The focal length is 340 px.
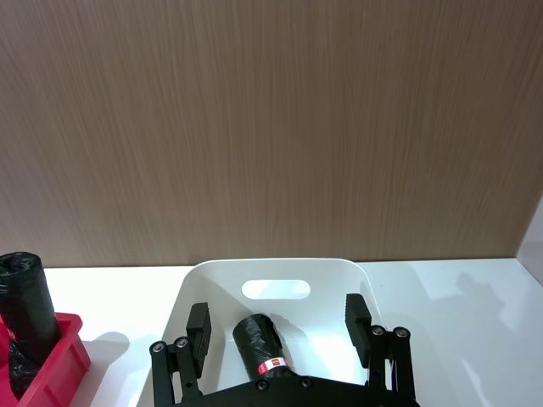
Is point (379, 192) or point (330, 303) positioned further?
point (379, 192)

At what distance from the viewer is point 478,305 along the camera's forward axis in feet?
1.538

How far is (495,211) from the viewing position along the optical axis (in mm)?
494

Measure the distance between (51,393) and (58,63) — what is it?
0.365 m

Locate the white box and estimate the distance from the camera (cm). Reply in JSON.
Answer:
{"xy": [213, 281], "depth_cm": 38.7}

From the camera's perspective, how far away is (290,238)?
529 millimetres

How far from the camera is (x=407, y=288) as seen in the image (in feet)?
1.632

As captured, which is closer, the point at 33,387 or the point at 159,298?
the point at 33,387

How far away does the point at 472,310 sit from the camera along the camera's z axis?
46.2 centimetres

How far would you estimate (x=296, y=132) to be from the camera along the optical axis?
0.436 m

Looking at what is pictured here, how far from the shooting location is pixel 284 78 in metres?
0.400

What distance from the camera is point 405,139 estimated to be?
0.438m

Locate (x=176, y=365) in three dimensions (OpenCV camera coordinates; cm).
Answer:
(-3.9, 6.7, 13.9)

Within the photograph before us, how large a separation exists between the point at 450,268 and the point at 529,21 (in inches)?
13.63

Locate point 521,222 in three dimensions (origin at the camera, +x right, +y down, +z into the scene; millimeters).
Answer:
(382, 29, 503)

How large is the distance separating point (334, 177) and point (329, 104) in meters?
0.104

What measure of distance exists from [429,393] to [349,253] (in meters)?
0.224

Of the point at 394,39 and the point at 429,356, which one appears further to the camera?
the point at 429,356
